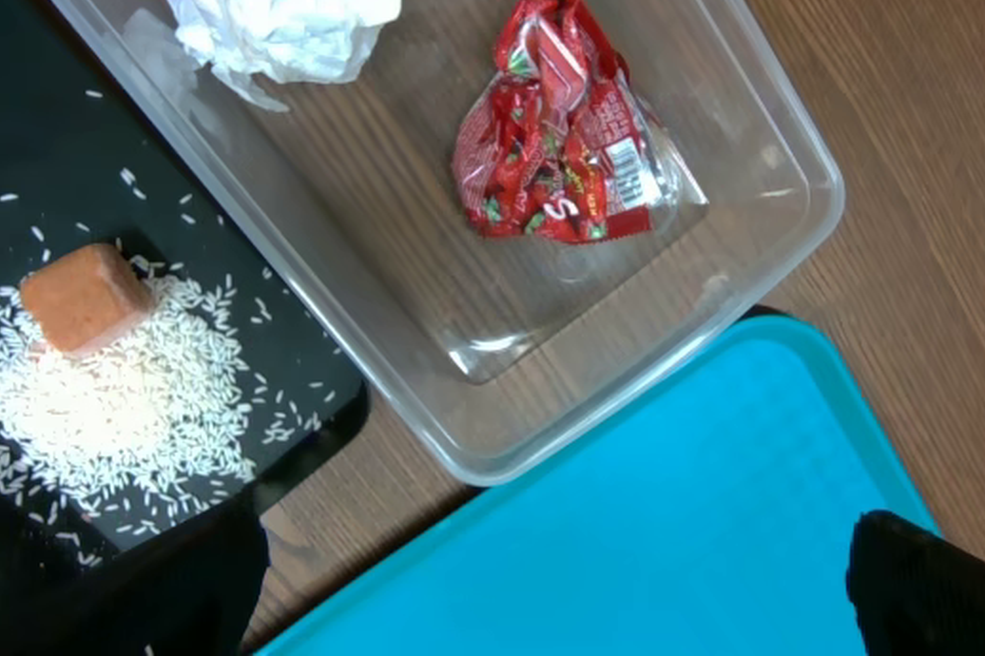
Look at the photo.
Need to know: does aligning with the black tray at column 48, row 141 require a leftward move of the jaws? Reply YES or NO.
YES
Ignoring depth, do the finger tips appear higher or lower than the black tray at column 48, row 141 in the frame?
lower
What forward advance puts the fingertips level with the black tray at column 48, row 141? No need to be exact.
8 in
